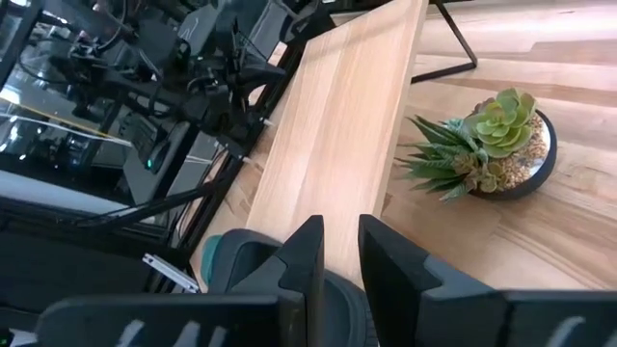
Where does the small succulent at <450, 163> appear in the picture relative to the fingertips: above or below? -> The small succulent at <450, 163> appears above the fingertips in the picture.
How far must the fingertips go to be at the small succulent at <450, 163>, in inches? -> The distance from the fingertips to the small succulent at <450, 163> is 9.0 inches.
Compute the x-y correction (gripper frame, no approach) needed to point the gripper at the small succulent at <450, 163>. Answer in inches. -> The sideways and vertical offset from the gripper's axis to the small succulent at <450, 163> is 4.7 inches right and 1.6 inches down.
